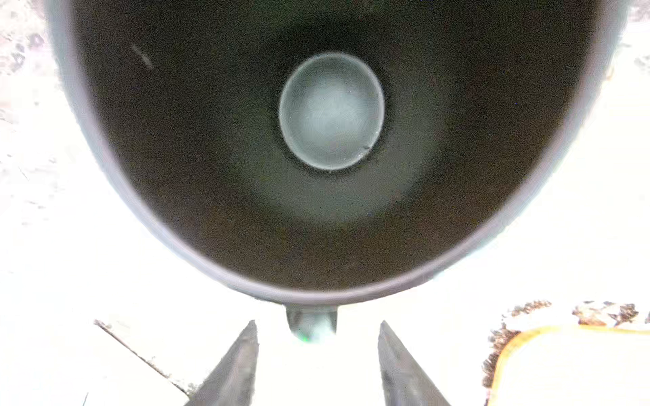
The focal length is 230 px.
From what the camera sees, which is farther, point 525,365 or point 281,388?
point 281,388

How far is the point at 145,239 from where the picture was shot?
0.562 feet

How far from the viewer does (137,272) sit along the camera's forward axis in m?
0.178

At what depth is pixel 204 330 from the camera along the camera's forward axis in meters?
0.183

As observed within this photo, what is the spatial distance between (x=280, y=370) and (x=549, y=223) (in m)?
0.212

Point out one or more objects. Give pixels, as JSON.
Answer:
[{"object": "black mug", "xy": [329, 140]}]

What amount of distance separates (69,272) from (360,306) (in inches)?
9.27

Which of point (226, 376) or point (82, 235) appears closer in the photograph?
point (226, 376)

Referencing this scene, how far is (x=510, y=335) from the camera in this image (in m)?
0.156

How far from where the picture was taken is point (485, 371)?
6.45 inches

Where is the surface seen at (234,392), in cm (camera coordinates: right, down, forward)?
(-2.4, 5.2, 6.7)

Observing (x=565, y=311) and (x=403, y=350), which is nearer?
(x=403, y=350)

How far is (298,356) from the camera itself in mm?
179

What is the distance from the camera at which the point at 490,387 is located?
165 mm

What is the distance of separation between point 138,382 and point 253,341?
0.184 metres

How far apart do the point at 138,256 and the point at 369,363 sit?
0.193 metres

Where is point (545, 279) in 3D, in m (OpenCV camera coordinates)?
(0.147, 0.047, 0.146)

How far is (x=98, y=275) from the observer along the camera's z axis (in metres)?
0.183
